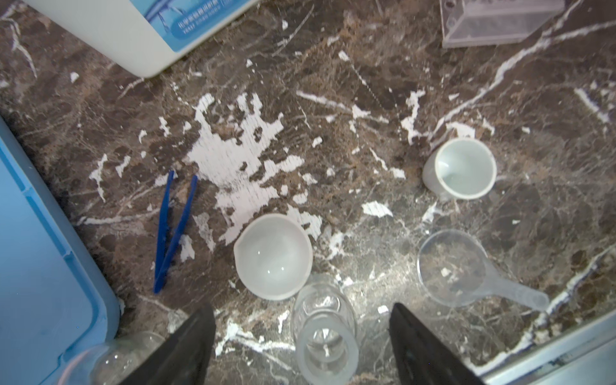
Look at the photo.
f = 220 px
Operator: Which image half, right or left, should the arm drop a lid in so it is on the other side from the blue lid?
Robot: Right.
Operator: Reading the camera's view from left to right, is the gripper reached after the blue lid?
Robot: Yes.
